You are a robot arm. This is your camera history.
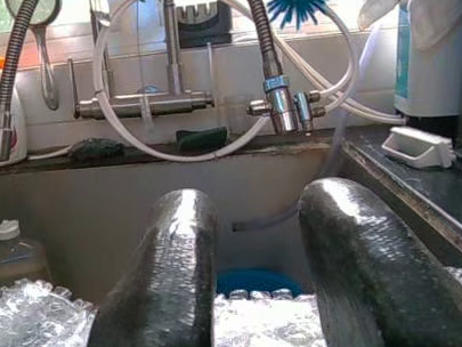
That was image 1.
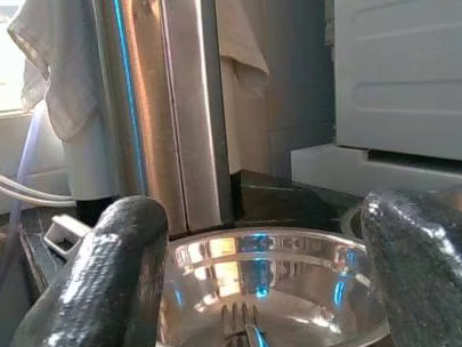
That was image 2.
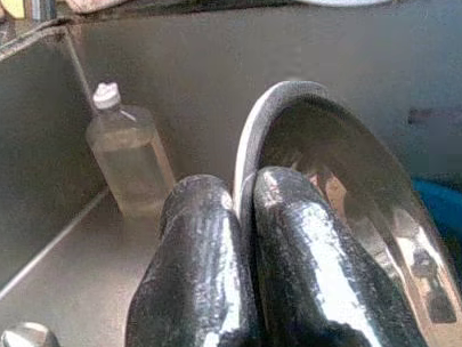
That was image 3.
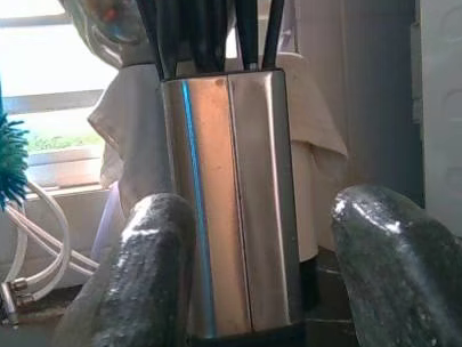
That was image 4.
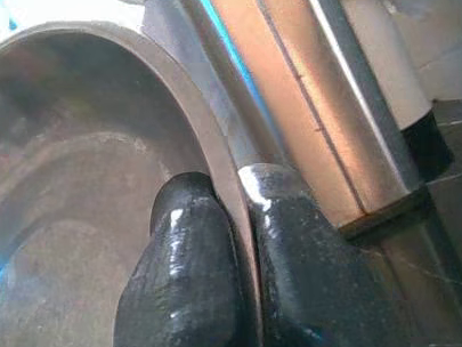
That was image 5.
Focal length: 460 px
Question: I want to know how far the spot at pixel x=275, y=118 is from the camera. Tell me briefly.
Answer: Looks like 34.8 centimeters.

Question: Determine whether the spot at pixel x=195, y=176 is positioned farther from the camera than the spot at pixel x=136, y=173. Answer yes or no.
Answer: No

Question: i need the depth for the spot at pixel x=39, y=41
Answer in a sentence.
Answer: The depth is 14.1 centimeters.

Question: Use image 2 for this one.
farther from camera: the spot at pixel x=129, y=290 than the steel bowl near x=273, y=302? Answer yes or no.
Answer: No

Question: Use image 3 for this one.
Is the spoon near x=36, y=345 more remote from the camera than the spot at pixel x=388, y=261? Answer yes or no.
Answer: Yes

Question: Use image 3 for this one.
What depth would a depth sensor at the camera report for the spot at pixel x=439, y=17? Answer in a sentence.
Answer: It's about 34.4 centimeters away.

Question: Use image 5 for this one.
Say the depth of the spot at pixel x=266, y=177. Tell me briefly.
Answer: About 8.4 centimeters from the camera.

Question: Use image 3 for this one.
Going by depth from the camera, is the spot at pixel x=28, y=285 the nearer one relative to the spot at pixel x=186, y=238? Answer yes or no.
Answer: No

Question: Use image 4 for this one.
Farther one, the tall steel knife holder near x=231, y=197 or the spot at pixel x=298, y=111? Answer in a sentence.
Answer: I'd go with the spot at pixel x=298, y=111.

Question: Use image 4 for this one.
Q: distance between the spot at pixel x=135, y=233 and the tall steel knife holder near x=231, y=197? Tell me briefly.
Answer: 30.6 centimeters or so.

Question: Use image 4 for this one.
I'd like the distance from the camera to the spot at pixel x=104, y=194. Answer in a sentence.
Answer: The spot at pixel x=104, y=194 sits about 57.7 centimeters away.

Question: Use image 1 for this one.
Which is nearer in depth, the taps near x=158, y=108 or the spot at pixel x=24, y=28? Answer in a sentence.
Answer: The spot at pixel x=24, y=28 is closest.

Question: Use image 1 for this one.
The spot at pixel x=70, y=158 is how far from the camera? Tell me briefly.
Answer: About 61.4 centimeters.

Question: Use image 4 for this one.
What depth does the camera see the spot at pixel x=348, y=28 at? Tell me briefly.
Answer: Maybe 65.8 centimeters.

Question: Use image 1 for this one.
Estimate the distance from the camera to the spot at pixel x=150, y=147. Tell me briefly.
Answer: Maybe 59.8 centimeters.

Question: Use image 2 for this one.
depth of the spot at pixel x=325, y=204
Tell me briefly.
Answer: 50.2 centimeters or so.

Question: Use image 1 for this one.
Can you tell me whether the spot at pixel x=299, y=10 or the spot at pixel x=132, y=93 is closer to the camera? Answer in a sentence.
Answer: It's the spot at pixel x=299, y=10.

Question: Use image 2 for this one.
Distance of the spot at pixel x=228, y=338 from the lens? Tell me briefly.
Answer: 24.5 centimeters or so.

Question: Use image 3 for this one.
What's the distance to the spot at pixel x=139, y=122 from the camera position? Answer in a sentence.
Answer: It's 48.7 centimeters away.

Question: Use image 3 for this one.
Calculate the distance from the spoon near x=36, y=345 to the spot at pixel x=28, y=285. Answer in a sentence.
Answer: It comes to 9.7 centimeters.

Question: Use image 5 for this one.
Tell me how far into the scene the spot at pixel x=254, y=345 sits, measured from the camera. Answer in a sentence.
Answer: It's about 6.3 centimeters away.

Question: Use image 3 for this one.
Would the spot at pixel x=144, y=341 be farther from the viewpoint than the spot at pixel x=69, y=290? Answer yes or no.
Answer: No

